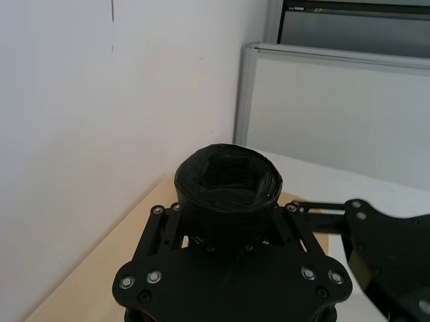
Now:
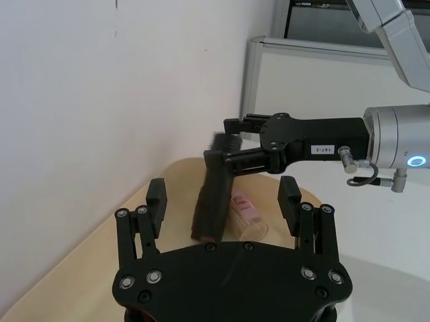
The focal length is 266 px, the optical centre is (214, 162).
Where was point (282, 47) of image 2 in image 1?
[277, 53]
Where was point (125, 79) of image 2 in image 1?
[123, 94]
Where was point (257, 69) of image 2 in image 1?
[253, 75]
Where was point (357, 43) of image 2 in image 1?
[351, 47]
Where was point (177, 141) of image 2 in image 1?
[175, 152]
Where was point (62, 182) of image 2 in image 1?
[59, 205]
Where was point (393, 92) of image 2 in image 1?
[388, 96]
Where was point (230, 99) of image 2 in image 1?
[226, 106]
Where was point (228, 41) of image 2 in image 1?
[223, 49]
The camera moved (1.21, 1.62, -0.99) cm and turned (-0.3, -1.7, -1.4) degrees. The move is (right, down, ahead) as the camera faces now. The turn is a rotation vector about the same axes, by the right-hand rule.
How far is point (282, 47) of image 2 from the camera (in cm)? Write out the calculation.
In image 1: (277, 53)
Lens distortion: small
With the camera's turn undone = (277, 53) rotated by (0.3, 1.7, 1.4) degrees = (288, 52)
Shift in x = 288 − 282 = 6 px, too small to triangulate
Depth by eye ≈ 61.1 cm
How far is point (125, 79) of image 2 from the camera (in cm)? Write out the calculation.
In image 1: (123, 94)
Lens distortion: small
With the camera's turn undone = (123, 94) rotated by (0.3, 1.7, 1.4) degrees = (133, 91)
Shift in y = 91 − 79 = 12 px
Pixels from centre = 91 − 162 = -71 px
Depth = (focal length × move down − pixels from centre × move ahead) ÷ shift = (266 × 1.62 − (-71) × (-0.99)) ÷ 12 = (430.92 − 70.29) ÷ 12 = 360.63 ÷ 12 = 30.1 cm
